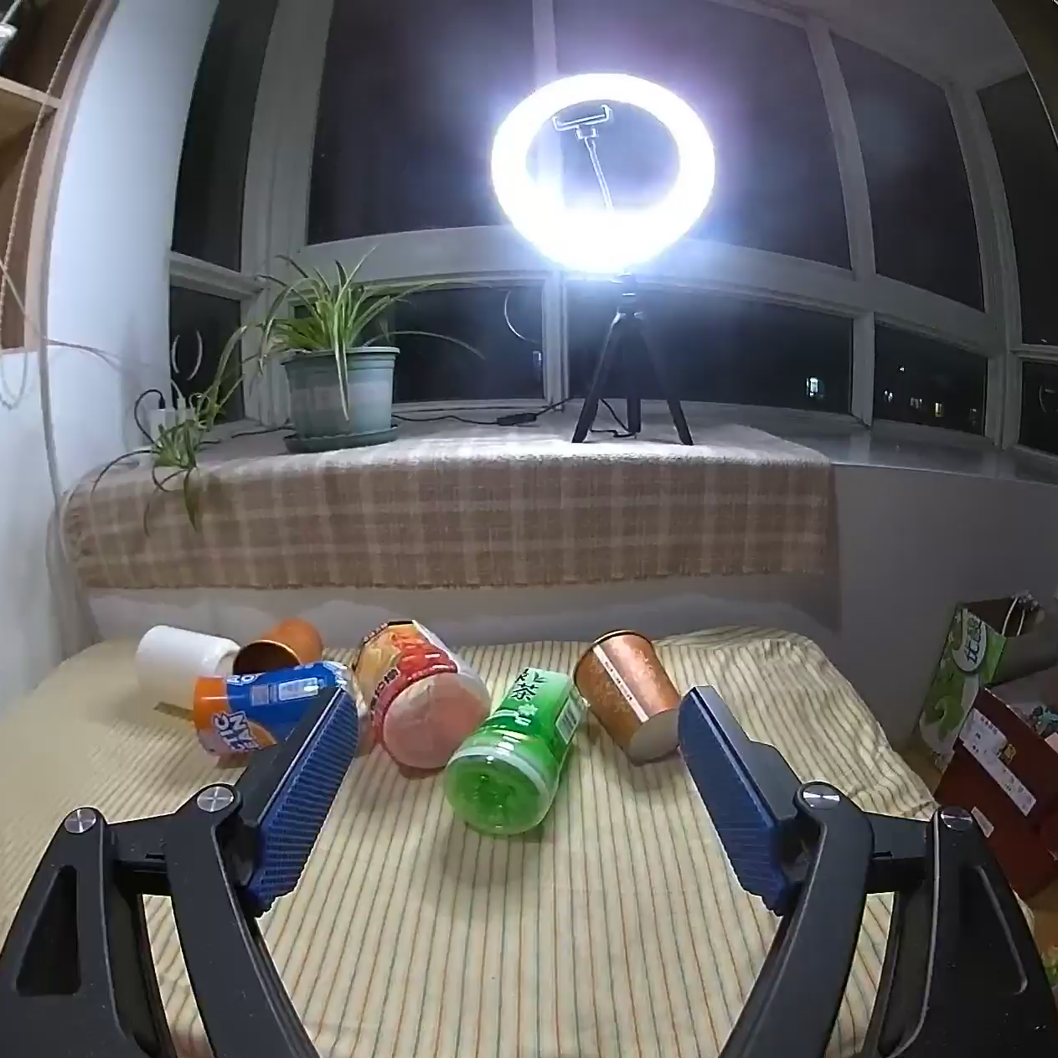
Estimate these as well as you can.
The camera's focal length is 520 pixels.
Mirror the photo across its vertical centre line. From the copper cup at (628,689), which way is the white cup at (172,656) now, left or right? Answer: Right
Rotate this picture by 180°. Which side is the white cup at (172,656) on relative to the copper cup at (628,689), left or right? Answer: Right
